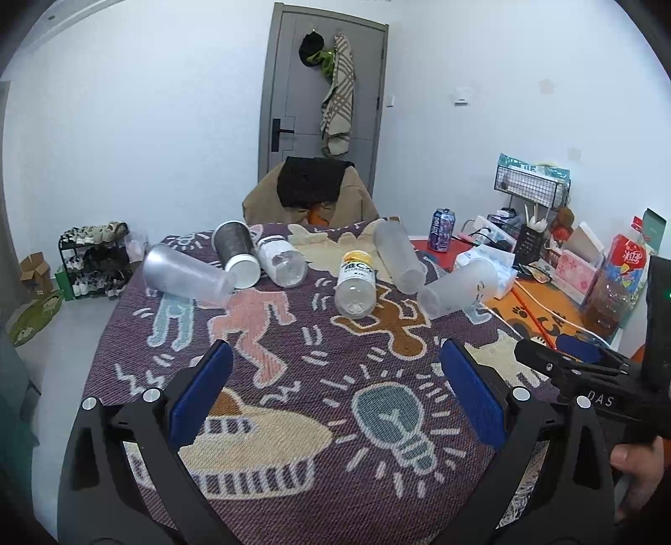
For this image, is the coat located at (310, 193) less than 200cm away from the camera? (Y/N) Y.
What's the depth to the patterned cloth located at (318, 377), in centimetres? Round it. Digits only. 29
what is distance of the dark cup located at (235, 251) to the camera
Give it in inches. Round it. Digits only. 17
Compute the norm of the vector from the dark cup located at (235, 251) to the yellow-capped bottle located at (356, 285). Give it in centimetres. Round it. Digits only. 22
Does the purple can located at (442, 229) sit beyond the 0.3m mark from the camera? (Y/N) Y.
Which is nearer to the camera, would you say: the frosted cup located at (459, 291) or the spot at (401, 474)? spot at (401, 474)
